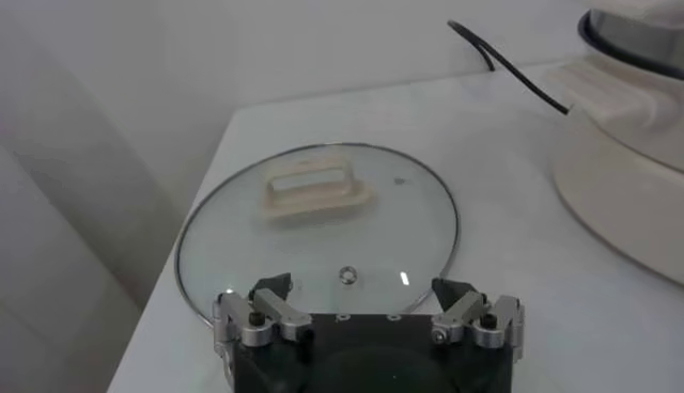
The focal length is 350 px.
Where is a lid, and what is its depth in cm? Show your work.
Pixel: (336, 215)
Edge pixels: (180, 236), (458, 224)
Size in pixels = √((458 - 180)² + (236 - 224)²) = 278 px
Actual size ≈ 28.0 cm
Depth = focal length × actual size / size in pixels = 350 × 28.0 / 278 = 35.3 cm
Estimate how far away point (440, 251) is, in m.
0.31
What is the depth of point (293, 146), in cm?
48.3
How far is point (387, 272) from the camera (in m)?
0.30
